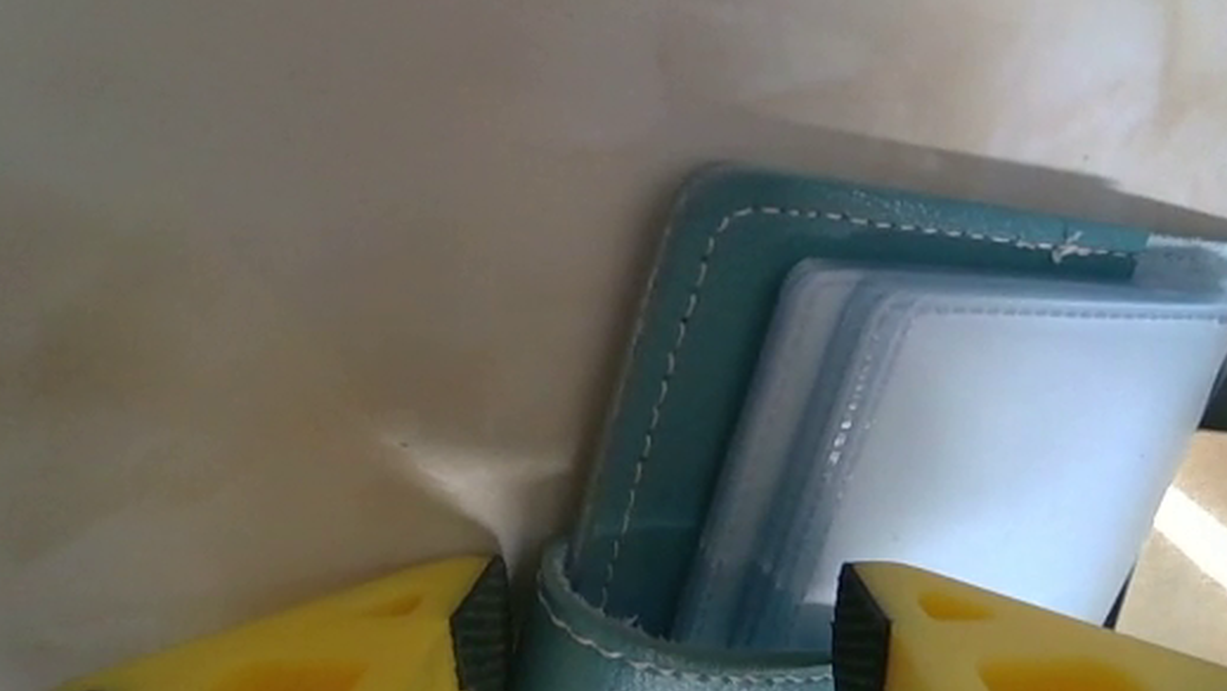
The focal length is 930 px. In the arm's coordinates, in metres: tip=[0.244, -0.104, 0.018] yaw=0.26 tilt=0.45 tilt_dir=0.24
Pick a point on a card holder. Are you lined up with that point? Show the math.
Card holder: at (634, 375)
Spot straight below the gripper: (673, 603)
Gap right in the picture ≈ -0.002 m
Gap up in the picture ≈ 0.026 m
Picture right, in the arm's axes = (cos(yaw), sin(yaw)) = (cos(0.26), sin(0.26)) = (0.966, 0.257)
Picture up, in the arm's axes = (-sin(yaw), cos(yaw)) = (-0.257, 0.966)
Move = gap right × picture right + gap up × picture up = -0.002 × (0.966, 0.257) + 0.026 × (-0.257, 0.966) = (-0.009, 0.025) m
New position = tip + move = (0.244, -0.104) + (-0.009, 0.025) = (0.235, -0.079) m
Length of the move = √((-0.009)² + 0.025²) = 0.027 m
Lined up (within 0.02 m)? 0.027 ≥ 0.02, so no
